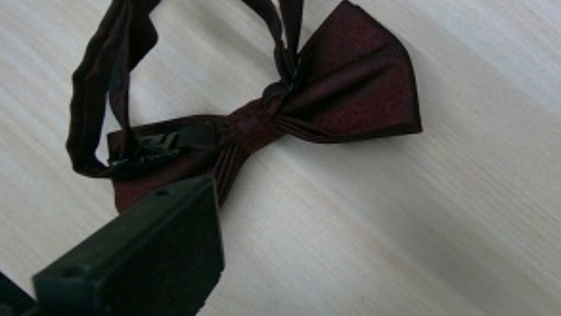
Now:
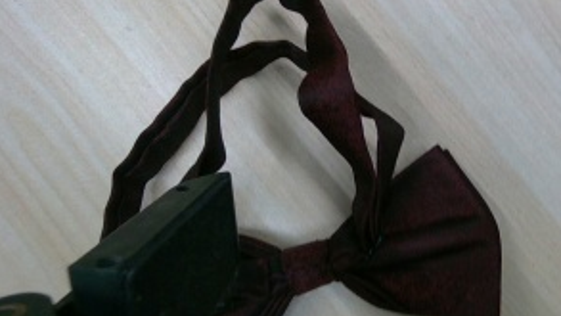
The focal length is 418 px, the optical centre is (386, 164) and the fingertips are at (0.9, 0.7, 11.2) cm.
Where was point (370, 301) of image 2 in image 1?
[308, 140]
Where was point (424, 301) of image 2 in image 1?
[352, 127]
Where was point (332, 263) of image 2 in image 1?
[265, 109]
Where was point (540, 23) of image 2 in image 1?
out of view
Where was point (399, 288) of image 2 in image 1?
[329, 122]
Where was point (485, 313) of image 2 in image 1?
[403, 117]
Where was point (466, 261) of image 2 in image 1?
[381, 84]
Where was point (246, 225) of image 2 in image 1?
[198, 110]
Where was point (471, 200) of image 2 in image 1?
[381, 35]
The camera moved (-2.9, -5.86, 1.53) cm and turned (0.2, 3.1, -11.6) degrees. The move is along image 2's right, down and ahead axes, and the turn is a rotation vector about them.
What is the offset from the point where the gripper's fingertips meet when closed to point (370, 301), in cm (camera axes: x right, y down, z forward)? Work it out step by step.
Match in image 1: (308, 140)
Lens distortion: small
Without the rotation = (308, 140) rotated by (-0.2, -3.1, 11.6) degrees = (291, 124)
Shift in y = 124 - 301 = -177 px
Pixels from centre = 124 - 164 = -40 px
Depth = (focal length × move down - pixels from centre × move ahead) / shift = (418 × (-5.86) - (-40) × 1.53) / (-177) = (-2449.48 - (-61.2)) / (-177) = -2388.28 / (-177) = 13.5 cm
Right of the camera = (x - centre x) × depth / focal length = (370 - 386) × 13.5 / 418 = -0.5 cm
Down from the camera = (y - centre y) × depth / focal length = (301 - 164) × 13.5 / 418 = 4.4 cm
Offset = (right, down, depth) - fingertips = (-0.5, 4.4, 13.5) - (0.9, 0.7, 11.2) = (-1.4, 3.7, 2.3) cm
Is that point where the fingertips would close? no
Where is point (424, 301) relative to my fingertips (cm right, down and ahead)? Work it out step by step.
Match in image 1: (352, 127)
Lens distortion: small
Without the rotation = (352, 127) rotated by (-0.2, -3.1, 11.6) degrees = (337, 120)
Shift in y = 120 - 301 = -181 px
Pixels from centre = 120 - 164 = -44 px
Depth = (focal length × move down - pixels from centre × move ahead) / shift = (418 × (-5.86) - (-44) × 1.53) / (-181) = (-2449.48 - (-67.32)) / (-181) = -2382.16 / (-181) = 13.2 cm
Right of the camera = (x - centre x) × depth / focal length = (424 - 386) × 13.2 / 418 = 1.2 cm
Down from the camera = (y - centre y) × depth / focal length = (301 - 164) × 13.2 / 418 = 4.3 cm
Offset = (right, down, depth) - fingertips = (1.2, 4.3, 13.2) - (0.9, 0.7, 11.2) = (0.3, 3.6, 2.0) cm
Is that point where the fingertips would close? no
